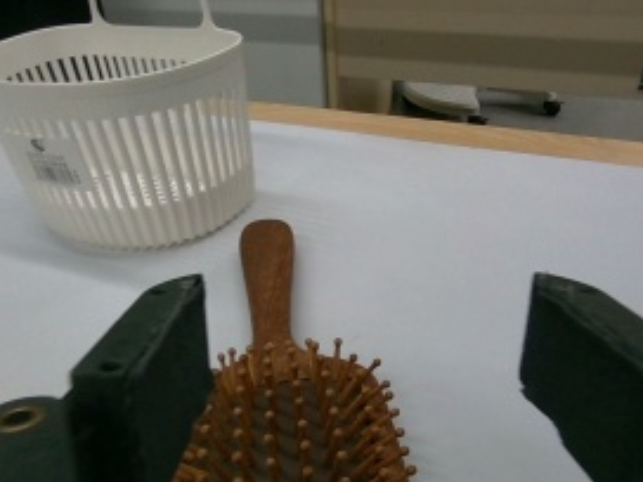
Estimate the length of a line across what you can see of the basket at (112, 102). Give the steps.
Actual span ≈ 14.1 cm
Edge pixels: (19, 178), (242, 65)
Apparent span = √((242 - 19)² + (178 - 65)²) = 250 px
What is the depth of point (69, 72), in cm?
34.5
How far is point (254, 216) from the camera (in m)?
0.33
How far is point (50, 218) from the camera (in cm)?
30.3
